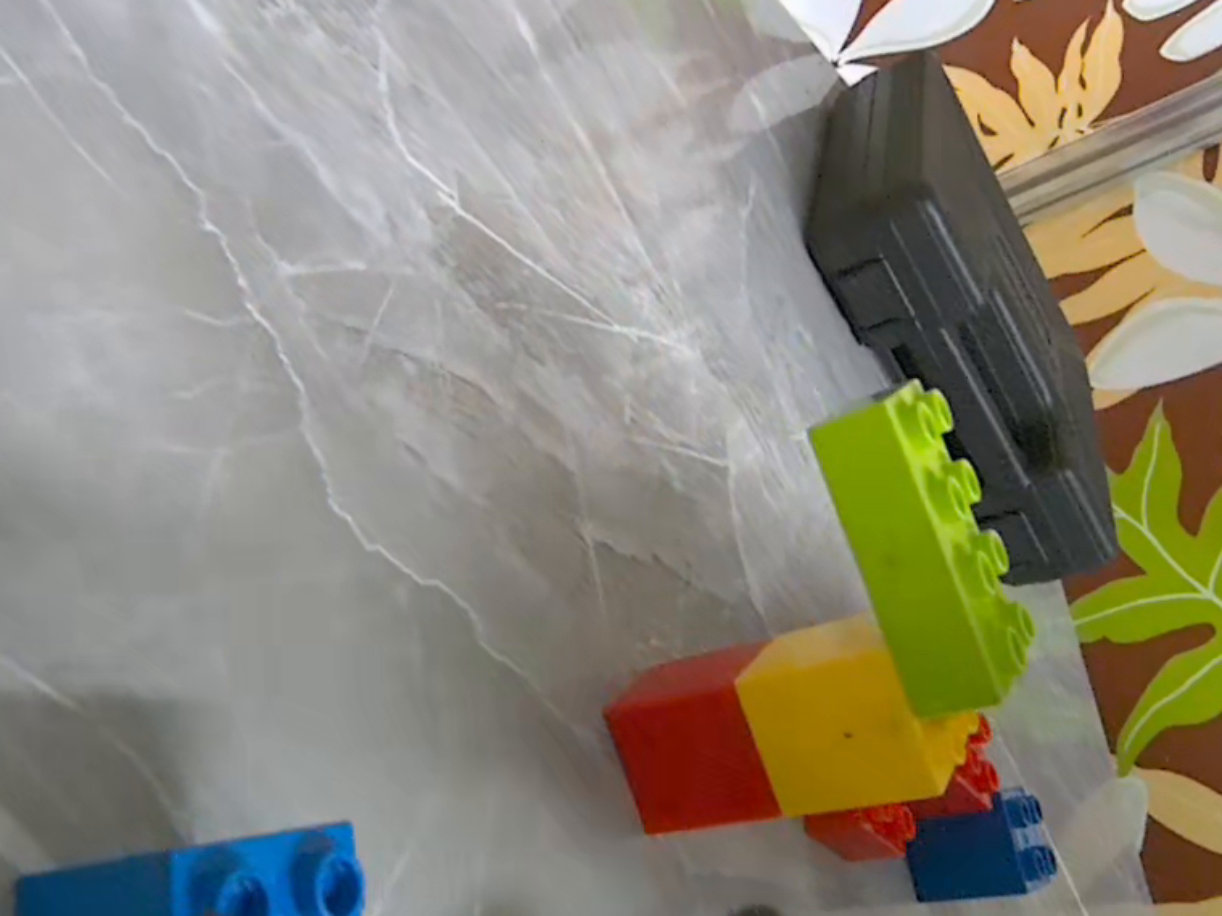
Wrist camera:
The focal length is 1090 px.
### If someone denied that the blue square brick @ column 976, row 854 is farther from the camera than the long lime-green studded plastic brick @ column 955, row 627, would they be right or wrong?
wrong

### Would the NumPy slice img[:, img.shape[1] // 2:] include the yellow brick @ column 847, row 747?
yes

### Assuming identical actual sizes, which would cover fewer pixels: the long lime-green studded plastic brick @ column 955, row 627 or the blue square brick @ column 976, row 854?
the blue square brick

